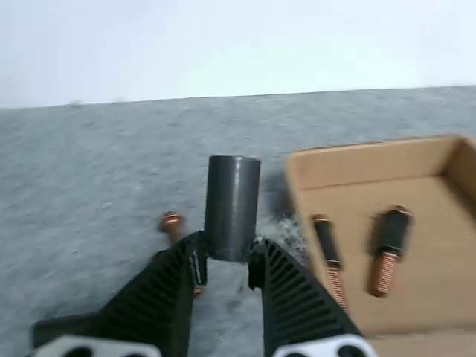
the dark sleeve measured length (inches) = 1.5
